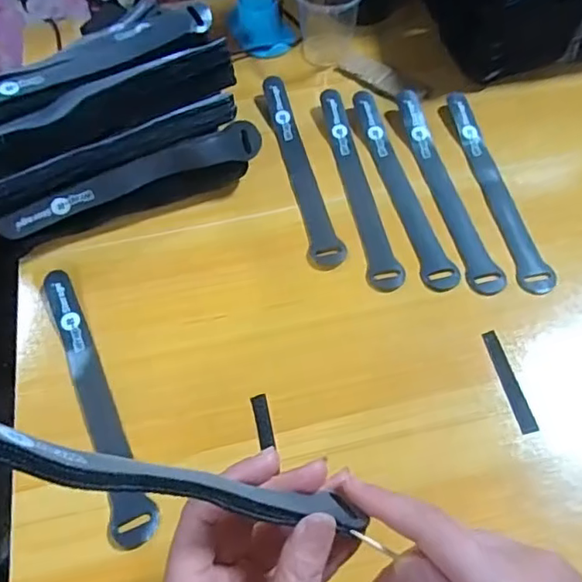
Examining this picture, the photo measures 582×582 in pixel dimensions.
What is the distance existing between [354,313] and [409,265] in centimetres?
5.9

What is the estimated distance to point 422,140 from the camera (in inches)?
19.63

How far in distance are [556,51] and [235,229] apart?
364 millimetres

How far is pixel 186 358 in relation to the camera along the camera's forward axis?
393 millimetres

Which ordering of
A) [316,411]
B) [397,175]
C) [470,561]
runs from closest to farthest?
1. [470,561]
2. [316,411]
3. [397,175]

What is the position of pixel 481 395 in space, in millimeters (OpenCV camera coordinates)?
(125, 69, 370)

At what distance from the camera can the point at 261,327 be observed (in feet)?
1.322

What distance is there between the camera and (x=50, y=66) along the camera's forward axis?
1.414ft

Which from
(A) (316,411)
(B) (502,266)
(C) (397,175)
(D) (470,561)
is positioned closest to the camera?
(D) (470,561)

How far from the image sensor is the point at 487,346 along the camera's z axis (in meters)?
0.388

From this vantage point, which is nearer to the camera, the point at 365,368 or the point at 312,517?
the point at 312,517

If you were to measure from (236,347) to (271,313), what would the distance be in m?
0.035

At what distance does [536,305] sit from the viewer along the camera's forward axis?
406mm

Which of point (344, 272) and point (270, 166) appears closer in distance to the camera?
point (344, 272)

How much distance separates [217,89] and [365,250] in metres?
0.189

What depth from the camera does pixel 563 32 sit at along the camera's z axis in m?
0.531

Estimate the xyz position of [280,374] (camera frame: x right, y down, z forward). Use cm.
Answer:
(-0.7, 5.7, 38.2)

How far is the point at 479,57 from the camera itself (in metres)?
0.534

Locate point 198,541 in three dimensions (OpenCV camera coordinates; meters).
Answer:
(-0.038, 0.103, 0.233)

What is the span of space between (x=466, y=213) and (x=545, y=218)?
6.9 centimetres

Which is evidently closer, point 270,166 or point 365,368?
point 365,368

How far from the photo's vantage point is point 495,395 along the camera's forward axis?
369 millimetres

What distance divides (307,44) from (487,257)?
0.313 metres
